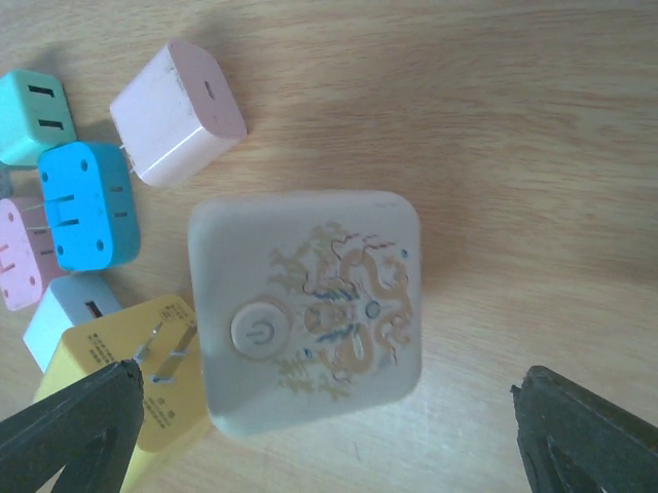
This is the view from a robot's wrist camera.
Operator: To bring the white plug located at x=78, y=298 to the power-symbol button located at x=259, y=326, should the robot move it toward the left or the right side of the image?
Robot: right
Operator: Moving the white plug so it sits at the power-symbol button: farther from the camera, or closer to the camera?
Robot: closer
